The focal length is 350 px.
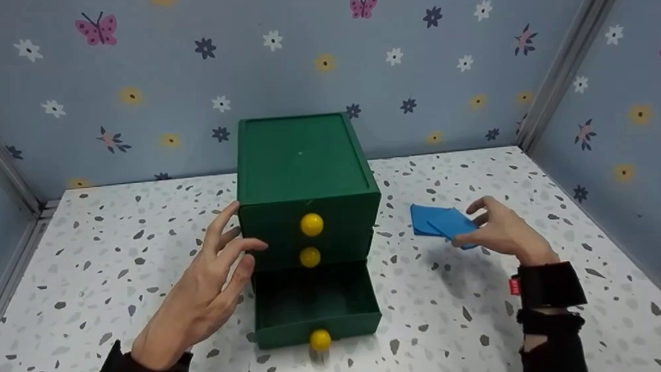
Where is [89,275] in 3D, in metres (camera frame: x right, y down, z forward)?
(-0.431, 0.161, 0.594)

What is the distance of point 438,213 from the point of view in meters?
0.659

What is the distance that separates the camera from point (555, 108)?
0.882 metres

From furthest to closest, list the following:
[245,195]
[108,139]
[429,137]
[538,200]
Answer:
[429,137] → [538,200] → [108,139] → [245,195]

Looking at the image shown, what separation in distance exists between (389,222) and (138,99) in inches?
21.76

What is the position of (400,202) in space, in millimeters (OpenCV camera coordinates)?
(151, 35, 765)

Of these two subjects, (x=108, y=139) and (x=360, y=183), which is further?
(x=108, y=139)

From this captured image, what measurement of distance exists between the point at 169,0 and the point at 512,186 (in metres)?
0.787

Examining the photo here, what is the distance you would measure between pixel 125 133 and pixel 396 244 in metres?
0.594

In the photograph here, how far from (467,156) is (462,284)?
384 millimetres

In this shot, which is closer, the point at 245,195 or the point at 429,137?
the point at 245,195

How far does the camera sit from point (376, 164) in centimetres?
86.3

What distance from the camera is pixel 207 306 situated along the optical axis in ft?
1.140

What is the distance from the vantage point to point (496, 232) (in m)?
0.507

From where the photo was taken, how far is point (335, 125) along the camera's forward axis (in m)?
0.571

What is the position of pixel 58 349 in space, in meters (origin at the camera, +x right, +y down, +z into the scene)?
(-0.412, 0.249, 0.497)

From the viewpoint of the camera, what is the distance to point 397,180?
32.19 inches

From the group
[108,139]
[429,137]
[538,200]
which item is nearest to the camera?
[108,139]

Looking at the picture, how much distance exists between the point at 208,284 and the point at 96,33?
0.504m

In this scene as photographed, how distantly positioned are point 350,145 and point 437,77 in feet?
1.236

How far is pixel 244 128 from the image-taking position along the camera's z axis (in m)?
0.552

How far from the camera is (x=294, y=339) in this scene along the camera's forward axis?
51.6 centimetres
